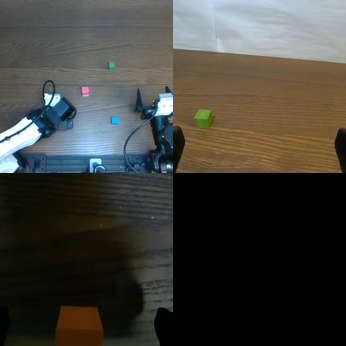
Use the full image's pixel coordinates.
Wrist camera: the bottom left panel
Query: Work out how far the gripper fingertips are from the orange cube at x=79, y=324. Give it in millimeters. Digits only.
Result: 10
